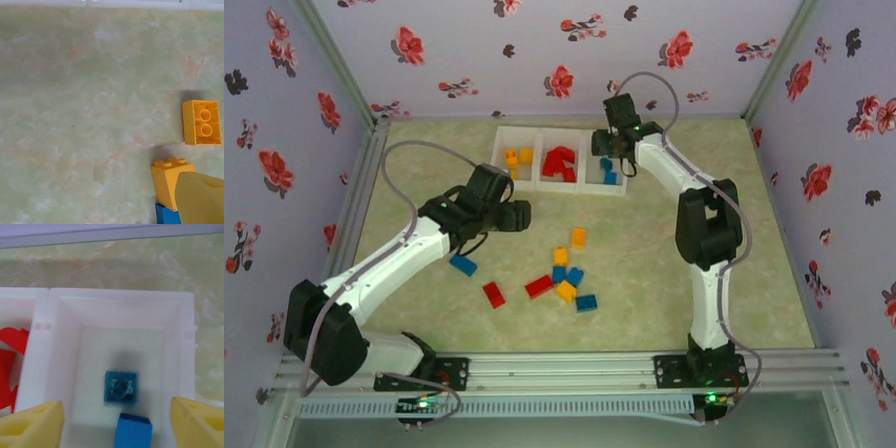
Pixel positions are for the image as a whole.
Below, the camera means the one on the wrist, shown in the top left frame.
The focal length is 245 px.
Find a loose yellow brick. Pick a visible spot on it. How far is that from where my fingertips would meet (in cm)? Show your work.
Where the fingertips would meet: at (83, 168), depth ≈ 9.5 cm
Loose yellow brick: at (202, 122), depth ≈ 26.2 cm
Forward = object depth - fingertip depth = 26.2 - 9.5 = 16.7 cm
Right of the fingertips ≈ 13.1 cm
Down from the fingertips ≈ 0.4 cm
Total distance = √(forward² + right² + down²) = √(16.7² + 13.1² + 0.4²) = 21.2 cm
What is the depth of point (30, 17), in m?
0.273
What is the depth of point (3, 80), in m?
0.256
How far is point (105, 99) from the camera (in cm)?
27.0
